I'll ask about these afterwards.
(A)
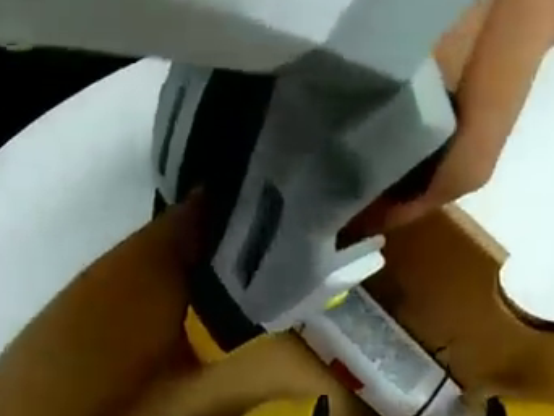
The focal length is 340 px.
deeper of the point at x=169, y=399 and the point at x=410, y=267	the point at x=169, y=399
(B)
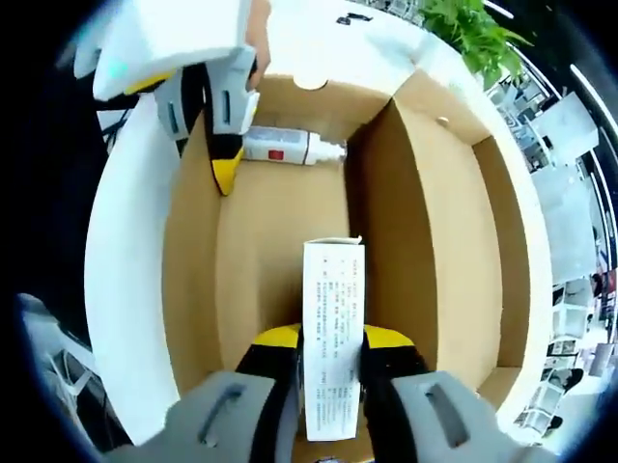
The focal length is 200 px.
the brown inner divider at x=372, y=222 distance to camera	7.5 inches
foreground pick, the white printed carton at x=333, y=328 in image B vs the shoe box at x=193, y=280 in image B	the white printed carton
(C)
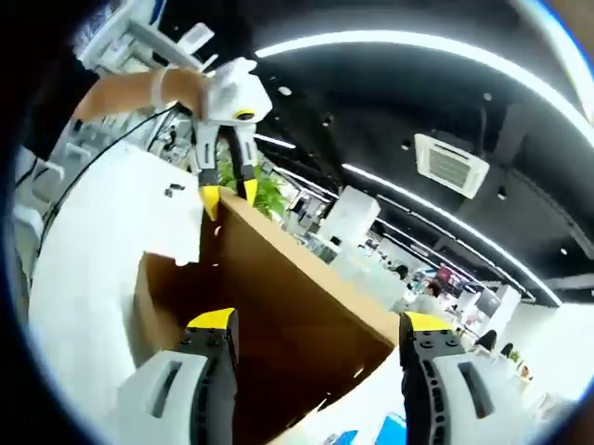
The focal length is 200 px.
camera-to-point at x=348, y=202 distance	216.5 inches
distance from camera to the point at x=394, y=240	208.5 inches
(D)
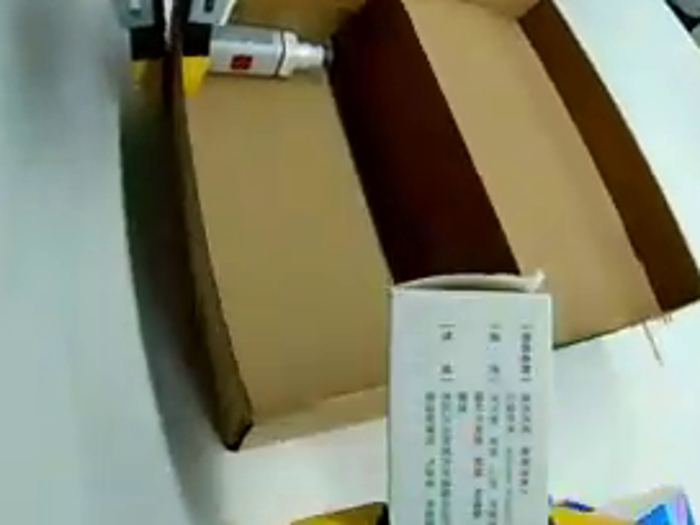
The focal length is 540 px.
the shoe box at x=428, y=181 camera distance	13.2 inches
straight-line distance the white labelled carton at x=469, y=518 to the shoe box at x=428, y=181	10.7 inches
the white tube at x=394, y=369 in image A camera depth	4.4 inches
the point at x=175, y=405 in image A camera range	4.9 inches
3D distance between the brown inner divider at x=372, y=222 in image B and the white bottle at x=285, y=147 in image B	4.4 inches
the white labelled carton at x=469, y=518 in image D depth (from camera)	3.2 inches
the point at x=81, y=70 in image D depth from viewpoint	13.6 inches
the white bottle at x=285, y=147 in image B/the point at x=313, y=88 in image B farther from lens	the white bottle at x=285, y=147 in image B
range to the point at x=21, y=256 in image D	11.0 inches
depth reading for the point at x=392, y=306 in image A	4.8 inches
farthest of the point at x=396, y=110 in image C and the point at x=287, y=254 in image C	the point at x=396, y=110 in image C
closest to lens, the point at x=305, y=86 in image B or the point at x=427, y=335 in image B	the point at x=427, y=335 in image B
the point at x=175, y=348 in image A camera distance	4.9 inches
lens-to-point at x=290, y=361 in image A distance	5.5 inches
